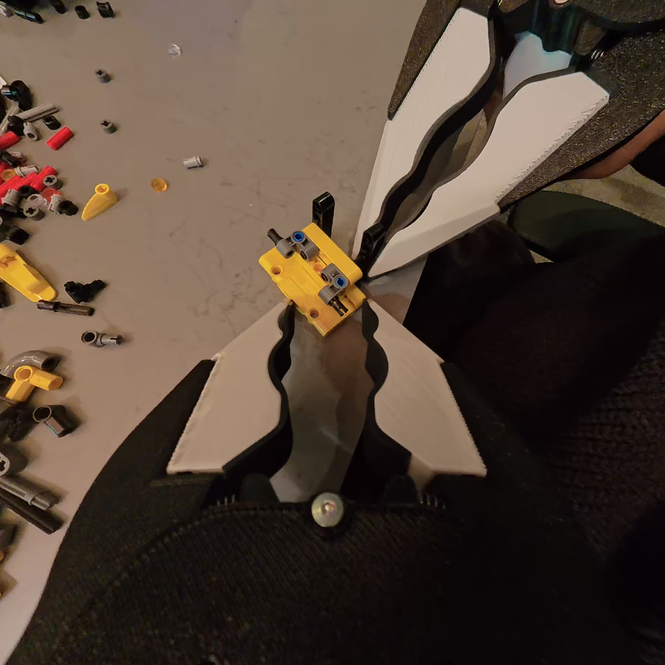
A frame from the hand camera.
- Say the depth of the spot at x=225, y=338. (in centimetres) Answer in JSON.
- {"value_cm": 14.7}
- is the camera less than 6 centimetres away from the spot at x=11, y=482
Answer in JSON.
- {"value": false}
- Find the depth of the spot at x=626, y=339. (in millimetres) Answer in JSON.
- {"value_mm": 131}
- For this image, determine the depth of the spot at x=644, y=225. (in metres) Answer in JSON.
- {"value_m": 0.295}
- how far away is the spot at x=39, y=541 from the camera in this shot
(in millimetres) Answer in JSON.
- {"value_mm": 117}
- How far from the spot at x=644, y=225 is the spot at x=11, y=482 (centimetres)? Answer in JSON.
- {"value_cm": 53.0}
